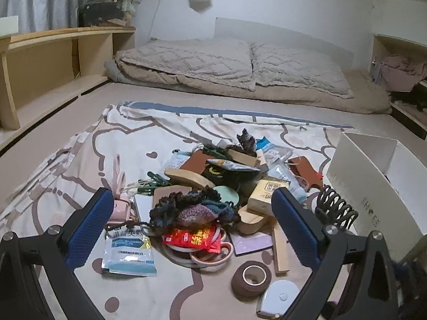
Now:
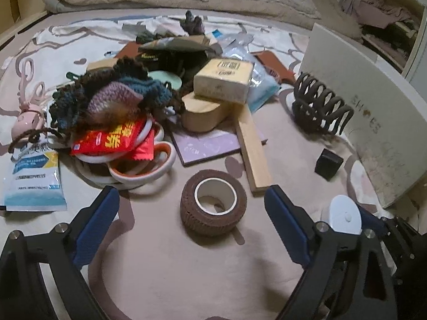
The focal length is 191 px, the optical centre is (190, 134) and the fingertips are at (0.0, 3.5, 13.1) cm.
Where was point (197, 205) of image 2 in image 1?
[243, 280]
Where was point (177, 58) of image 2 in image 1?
[235, 175]
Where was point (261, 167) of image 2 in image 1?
[284, 258]
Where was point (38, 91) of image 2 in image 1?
[120, 179]
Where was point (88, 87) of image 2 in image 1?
[180, 203]
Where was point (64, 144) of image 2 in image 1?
[154, 233]
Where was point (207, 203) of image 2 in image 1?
[248, 278]
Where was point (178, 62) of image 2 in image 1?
[236, 178]
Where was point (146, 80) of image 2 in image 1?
[219, 201]
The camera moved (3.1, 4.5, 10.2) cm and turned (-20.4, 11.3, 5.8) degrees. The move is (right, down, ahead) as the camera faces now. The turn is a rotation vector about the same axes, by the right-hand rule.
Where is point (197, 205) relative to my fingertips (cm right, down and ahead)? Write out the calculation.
In image 1: (243, 280)
Lens distortion: too large to triangulate
Depth ≈ 11.6 cm
Right of the camera ≈ 0.4 cm
Down from the camera ≈ 4.5 cm
From the fingertips = (right, down, depth) − fingertips = (0.4, 4.5, 11.6) − (0.0, 3.5, 13.1) = (0.4, 1.0, -1.5) cm
Between the fingers? yes
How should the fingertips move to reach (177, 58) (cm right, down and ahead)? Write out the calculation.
In image 1: (235, 175)
Lens distortion: too large to triangulate
Depth ≈ 22.5 cm
Right of the camera ≈ -1.7 cm
Down from the camera ≈ -9.6 cm
From the fingertips = (right, down, depth) − fingertips = (-1.7, -9.6, 22.5) − (0.0, 3.5, 13.1) = (-1.7, -13.1, 9.4) cm
Between the fingers? no
